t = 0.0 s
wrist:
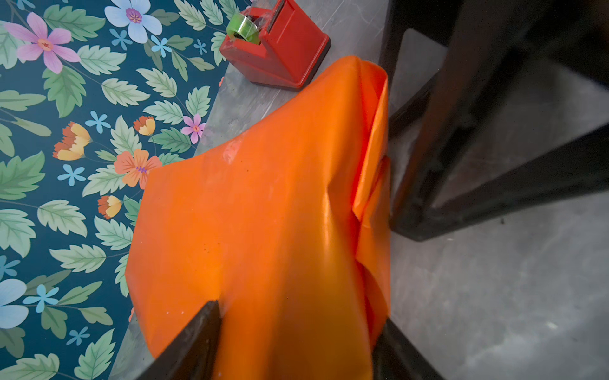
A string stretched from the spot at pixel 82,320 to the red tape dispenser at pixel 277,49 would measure 0.518 m.
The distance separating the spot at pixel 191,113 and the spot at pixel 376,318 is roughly 0.523 m.
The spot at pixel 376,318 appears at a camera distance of 0.071 m.
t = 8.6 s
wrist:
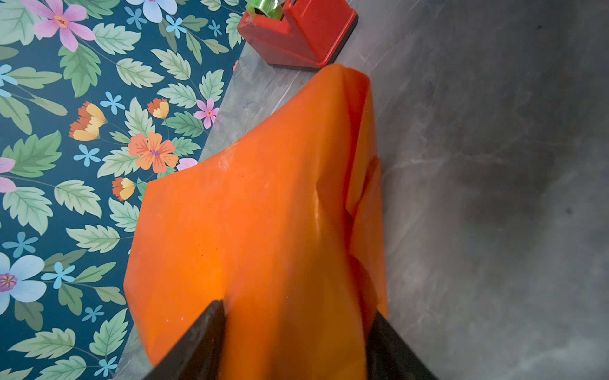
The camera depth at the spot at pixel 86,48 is 0.350 m.
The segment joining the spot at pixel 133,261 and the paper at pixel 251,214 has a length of 0.156 m.
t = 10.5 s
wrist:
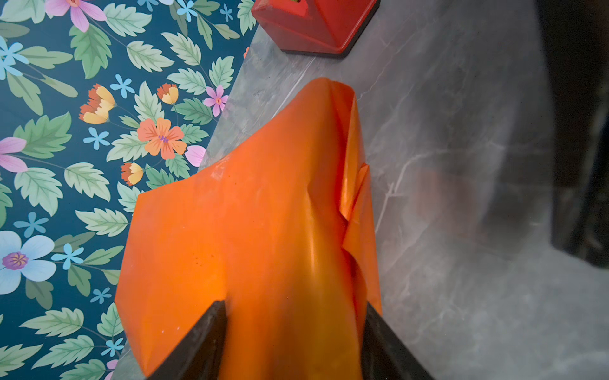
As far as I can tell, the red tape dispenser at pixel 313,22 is 0.211 m from the camera.
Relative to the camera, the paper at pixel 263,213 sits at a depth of 0.095 m.
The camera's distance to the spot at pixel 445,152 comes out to 0.127 m.
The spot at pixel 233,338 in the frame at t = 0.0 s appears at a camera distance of 0.081 m.
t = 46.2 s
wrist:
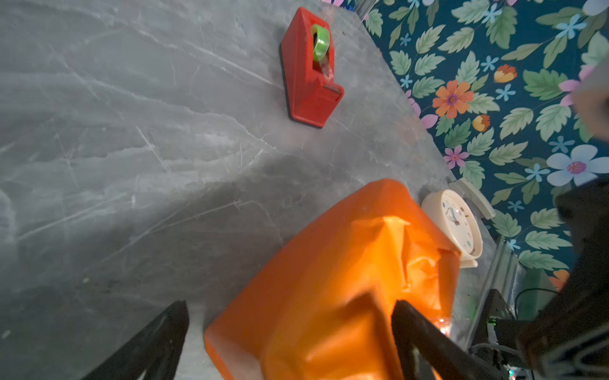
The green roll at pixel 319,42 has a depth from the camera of 0.300 m.
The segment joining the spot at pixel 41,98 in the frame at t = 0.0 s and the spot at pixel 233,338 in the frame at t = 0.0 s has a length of 0.489 m.
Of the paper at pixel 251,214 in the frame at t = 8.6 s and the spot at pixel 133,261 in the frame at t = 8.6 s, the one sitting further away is the spot at pixel 133,261 in the frame at t = 8.6 s.
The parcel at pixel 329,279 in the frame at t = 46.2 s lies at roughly 0.103 m from the camera.
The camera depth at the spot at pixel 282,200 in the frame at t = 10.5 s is 0.088 m.
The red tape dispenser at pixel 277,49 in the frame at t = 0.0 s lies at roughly 0.213 m from the camera.
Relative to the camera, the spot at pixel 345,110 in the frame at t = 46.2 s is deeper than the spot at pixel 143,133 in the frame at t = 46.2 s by 0.199 m.
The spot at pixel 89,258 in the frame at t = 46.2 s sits 0.156 m from the camera.
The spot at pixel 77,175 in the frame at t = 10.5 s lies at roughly 0.351 m from the camera.
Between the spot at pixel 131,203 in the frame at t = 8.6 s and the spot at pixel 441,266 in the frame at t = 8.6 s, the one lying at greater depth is the spot at pixel 131,203 in the frame at t = 8.6 s.
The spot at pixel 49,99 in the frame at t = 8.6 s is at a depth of 0.329 m.
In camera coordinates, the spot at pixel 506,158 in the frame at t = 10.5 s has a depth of 0.107 m.
